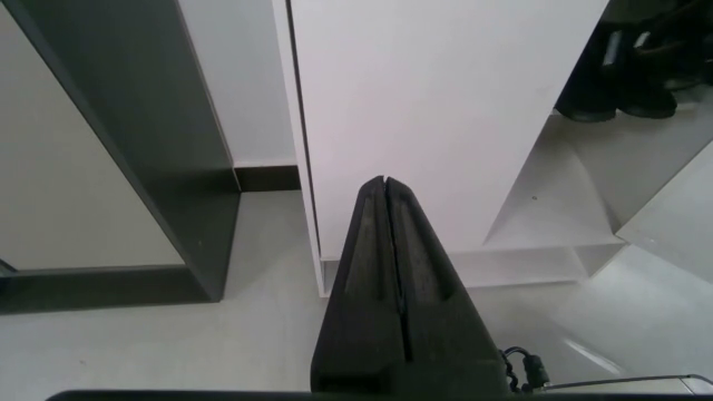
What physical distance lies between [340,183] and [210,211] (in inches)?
11.52

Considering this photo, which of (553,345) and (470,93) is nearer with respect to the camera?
(470,93)

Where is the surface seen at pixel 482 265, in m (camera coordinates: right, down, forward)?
(0.229, 0.109, 0.653)

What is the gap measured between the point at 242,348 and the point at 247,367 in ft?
0.107

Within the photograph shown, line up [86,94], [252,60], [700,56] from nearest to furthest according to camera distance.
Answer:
1. [86,94]
2. [700,56]
3. [252,60]

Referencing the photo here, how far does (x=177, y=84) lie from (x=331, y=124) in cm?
28.2

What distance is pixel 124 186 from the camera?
401mm

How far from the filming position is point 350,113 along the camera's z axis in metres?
0.348

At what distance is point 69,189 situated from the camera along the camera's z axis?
0.396 m

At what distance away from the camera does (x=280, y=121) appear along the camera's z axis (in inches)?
26.39

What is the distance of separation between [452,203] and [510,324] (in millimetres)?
296

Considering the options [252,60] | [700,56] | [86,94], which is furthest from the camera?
[252,60]

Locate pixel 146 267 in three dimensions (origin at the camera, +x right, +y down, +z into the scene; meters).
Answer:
(-0.309, 0.092, 0.530)

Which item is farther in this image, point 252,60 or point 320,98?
point 252,60

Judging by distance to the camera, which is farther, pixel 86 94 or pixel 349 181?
pixel 349 181

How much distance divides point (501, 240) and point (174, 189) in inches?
18.89

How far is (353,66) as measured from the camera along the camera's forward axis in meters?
0.313

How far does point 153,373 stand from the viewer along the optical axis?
1.845ft

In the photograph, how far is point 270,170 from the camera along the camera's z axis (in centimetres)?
75.4

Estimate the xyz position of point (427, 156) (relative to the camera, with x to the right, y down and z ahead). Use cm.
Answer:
(7.9, -5.4, 40.0)

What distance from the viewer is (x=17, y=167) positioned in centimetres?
36.7

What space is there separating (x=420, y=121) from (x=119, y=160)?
31.3 centimetres

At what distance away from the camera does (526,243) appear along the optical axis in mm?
556
